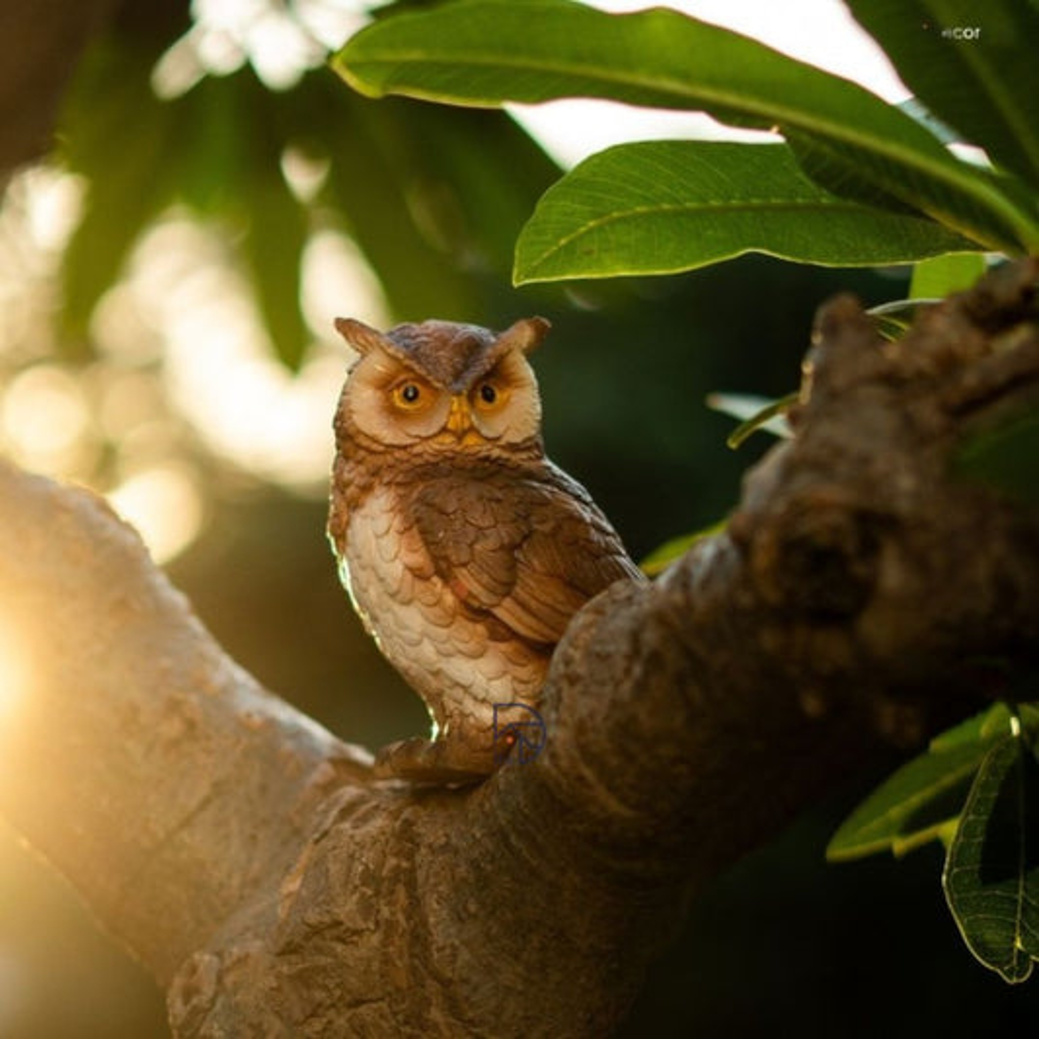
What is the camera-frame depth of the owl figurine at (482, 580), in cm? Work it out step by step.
Edge pixels: (357, 320), (456, 785)
True span across the line of sight ≈ 13.9 cm
Apparent span = √((456 − 357)² + (785 − 320)²) = 475 px
Focal length ≈ 3190 px
Depth = focal length × true span / apparent span = 3190 × 13.9 / 475 = 93.3 cm
